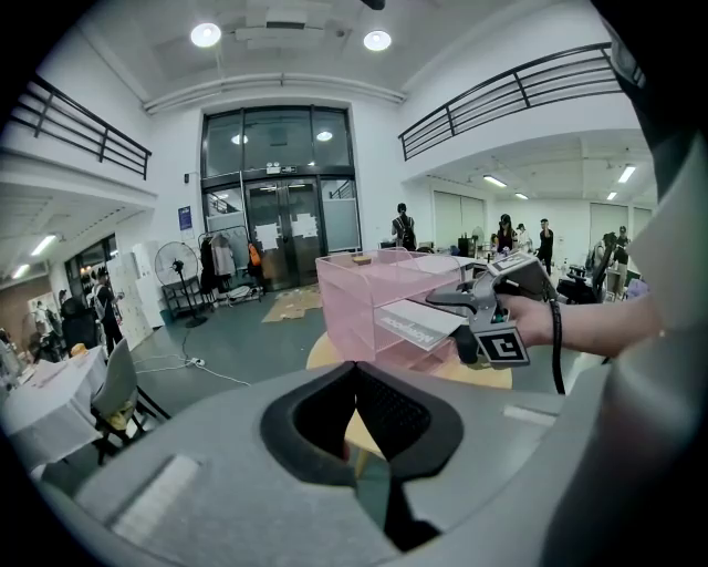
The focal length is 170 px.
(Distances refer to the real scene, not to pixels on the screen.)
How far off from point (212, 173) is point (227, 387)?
4016 millimetres

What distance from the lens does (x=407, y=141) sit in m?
3.372

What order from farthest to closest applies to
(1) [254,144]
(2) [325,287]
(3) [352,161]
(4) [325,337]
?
(3) [352,161] > (1) [254,144] > (4) [325,337] > (2) [325,287]

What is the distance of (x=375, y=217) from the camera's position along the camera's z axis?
380.6cm

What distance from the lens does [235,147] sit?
2584 millimetres

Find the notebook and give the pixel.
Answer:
[427,325]

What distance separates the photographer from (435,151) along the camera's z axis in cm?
272.1

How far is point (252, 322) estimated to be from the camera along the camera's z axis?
2.357 meters

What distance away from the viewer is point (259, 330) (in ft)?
7.030

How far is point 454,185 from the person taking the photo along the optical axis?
444.1cm

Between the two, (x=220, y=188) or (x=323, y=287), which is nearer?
(x=323, y=287)

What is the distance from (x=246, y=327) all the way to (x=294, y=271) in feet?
5.695

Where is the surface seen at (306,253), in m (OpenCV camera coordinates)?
(-1.034, -0.659, 3.672)

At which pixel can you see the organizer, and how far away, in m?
(355, 298), 0.275 m

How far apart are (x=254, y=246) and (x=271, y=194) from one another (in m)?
1.183

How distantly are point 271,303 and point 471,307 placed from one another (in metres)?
3.277

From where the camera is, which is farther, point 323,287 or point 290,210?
point 290,210

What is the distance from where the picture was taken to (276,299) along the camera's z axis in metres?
3.140

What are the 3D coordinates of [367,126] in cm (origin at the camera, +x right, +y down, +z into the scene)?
(37.3, -381.0, 320.0)
